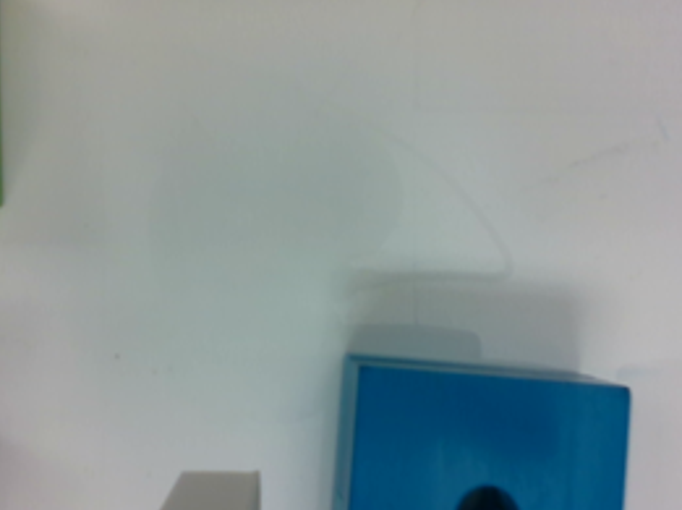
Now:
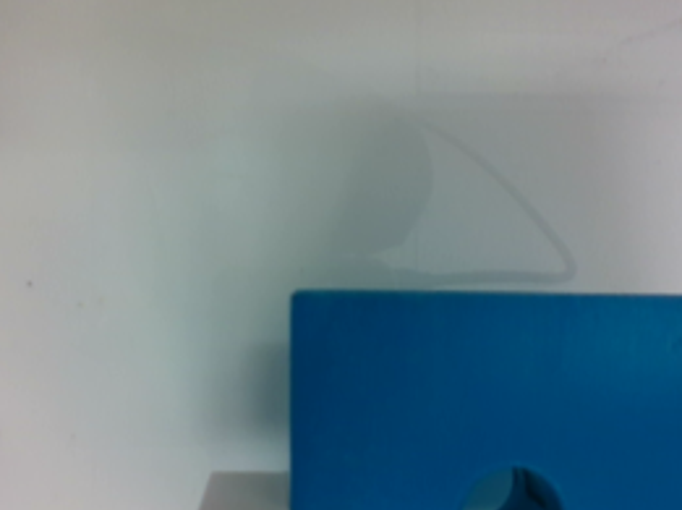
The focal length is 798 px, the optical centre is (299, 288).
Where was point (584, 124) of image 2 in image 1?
[546, 232]
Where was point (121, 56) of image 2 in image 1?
[194, 185]
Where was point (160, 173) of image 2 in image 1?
[223, 273]
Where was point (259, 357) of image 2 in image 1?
[298, 411]
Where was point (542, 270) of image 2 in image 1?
[515, 344]
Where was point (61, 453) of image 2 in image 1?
[148, 486]
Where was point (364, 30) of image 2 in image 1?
[378, 162]
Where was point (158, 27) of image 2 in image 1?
[222, 163]
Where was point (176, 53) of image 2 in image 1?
[235, 182]
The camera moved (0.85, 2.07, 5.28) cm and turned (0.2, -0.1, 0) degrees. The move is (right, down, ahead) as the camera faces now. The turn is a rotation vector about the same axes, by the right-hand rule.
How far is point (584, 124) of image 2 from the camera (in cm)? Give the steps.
Same point in image 1: (546, 232)
Lens distortion: small
Corrected for the turn = (546, 232) rotated by (-0.2, 0.1, 0) degrees = (547, 235)
Shift in y = 235 − 124 = 111 px
Pixels from centre = 235 − 288 = -53 px
Depth = (focal length × move down − pixels from centre × move ahead) / shift = (798 × 2.07 − (-53) × 5.28) / 111 = (1651.86 − (-279.84)) / 111 = 1931.7 / 111 = 17.4 cm
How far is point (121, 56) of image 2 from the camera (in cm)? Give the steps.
Same point in image 1: (194, 185)
Lens distortion: small
Corrected for the turn = (194, 185) rotated by (-0.2, 0.1, 0) degrees = (195, 188)
Shift in y = 188 − 56 = 132 px
Pixels from centre = 188 − 288 = -100 px
Depth = (focal length × move down − pixels from centre × move ahead) / shift = (798 × 2.07 − (-100) × 5.28) / 132 = (1651.86 − (-528)) / 132 = 2179.86 / 132 = 16.5 cm
